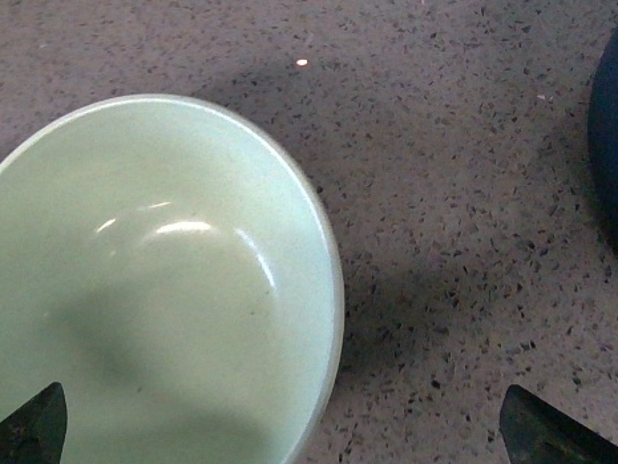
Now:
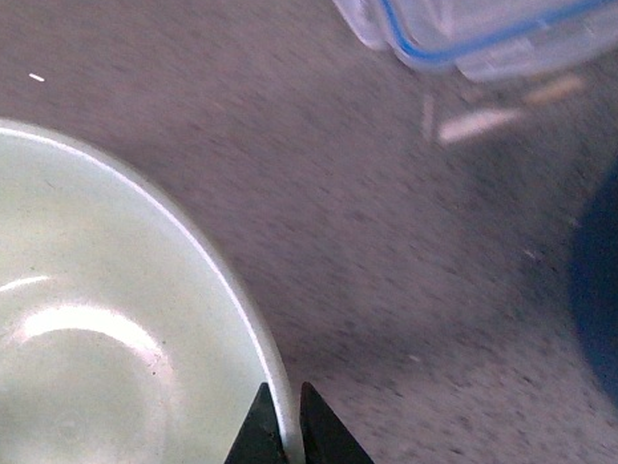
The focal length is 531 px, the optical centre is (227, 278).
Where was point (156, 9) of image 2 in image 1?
out of view
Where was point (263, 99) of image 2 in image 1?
out of view
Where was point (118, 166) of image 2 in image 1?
moved
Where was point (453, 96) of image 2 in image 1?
out of view
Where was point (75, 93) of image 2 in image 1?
out of view
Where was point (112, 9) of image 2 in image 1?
out of view
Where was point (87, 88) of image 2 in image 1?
out of view
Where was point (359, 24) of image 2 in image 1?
out of view
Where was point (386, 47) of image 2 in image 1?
out of view
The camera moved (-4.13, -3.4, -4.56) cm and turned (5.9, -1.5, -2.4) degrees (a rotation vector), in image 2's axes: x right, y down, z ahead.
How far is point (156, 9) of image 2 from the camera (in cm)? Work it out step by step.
Same point in image 1: out of view, so can't triangulate
Depth ≈ 33.4 cm
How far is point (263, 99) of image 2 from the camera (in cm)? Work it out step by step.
Same point in image 1: out of view, so can't triangulate
Depth ≈ 28.7 cm
